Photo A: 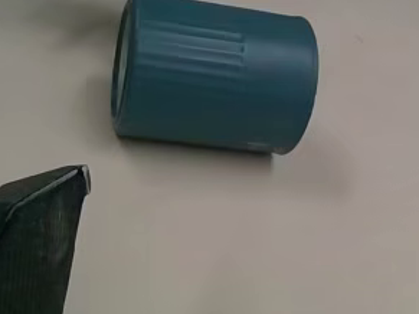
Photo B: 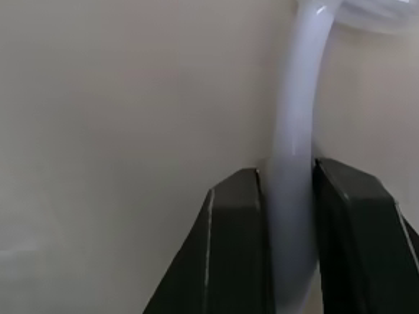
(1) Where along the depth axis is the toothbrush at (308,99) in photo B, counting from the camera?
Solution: About 0.091 meters.
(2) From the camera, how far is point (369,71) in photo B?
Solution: About 0.105 meters.
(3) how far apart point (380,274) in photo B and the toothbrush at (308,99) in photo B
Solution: About 0.036 meters.
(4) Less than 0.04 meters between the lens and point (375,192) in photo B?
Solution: No.
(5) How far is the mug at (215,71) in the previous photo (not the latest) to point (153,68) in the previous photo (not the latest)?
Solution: About 0.030 meters.
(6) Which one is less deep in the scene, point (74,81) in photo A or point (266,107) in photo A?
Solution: Point (266,107) in photo A.
